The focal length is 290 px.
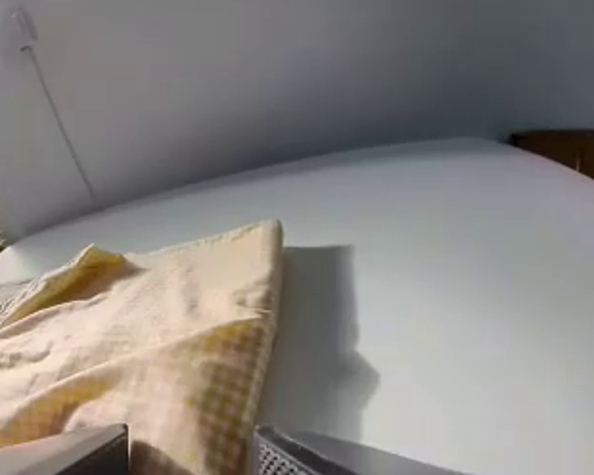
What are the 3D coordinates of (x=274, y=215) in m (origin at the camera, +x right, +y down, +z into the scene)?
(-0.026, -0.027, 0.358)

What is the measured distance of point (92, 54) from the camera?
494 millimetres

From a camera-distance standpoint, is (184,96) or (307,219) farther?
(184,96)

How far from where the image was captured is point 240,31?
1.775 feet

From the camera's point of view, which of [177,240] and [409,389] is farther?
[177,240]

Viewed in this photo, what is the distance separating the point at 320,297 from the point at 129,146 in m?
0.610

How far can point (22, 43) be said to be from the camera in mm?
431

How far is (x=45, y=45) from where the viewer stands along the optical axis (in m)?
0.452

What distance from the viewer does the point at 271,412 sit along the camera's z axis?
132 mm

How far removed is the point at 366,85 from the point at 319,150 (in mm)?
173

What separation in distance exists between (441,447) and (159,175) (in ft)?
2.272

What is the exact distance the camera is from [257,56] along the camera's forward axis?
0.567 m

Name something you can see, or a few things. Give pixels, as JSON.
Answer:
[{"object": "pants", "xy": [158, 376]}]

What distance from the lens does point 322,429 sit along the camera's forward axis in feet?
0.395

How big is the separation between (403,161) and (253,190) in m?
0.234

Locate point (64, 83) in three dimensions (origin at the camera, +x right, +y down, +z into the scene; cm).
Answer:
(-50.0, -39.5, 50.2)

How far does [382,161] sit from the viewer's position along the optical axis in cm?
47.7
